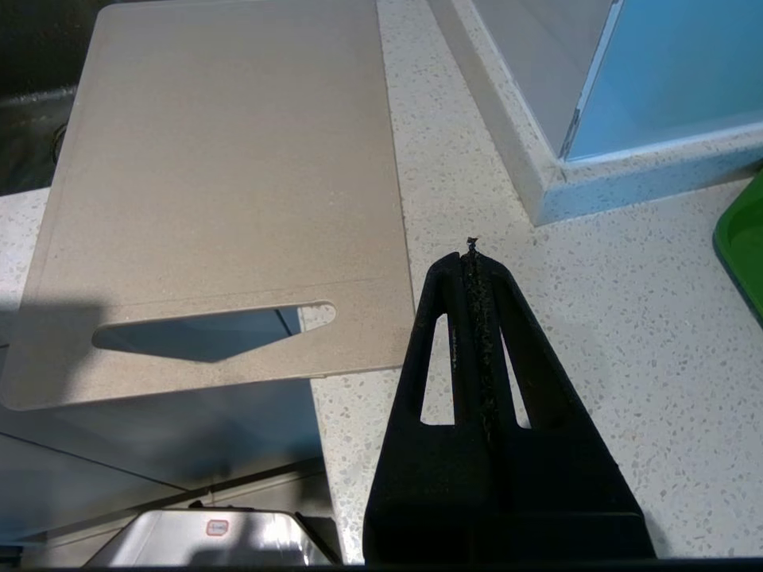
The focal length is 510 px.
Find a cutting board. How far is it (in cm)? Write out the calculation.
Position in the image: (225, 175)
Edge pixels: (45, 211), (397, 171)
Apparent size = sqrt((397 - 45)^2 + (211 - 171)^2) = 354 px
True size: about 25.0 cm
Depth = focal length * true size / apparent size = 510 * 25.0 / 354 = 36.0 cm
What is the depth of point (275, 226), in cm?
34.4
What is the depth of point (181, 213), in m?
0.350
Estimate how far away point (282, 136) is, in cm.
38.1
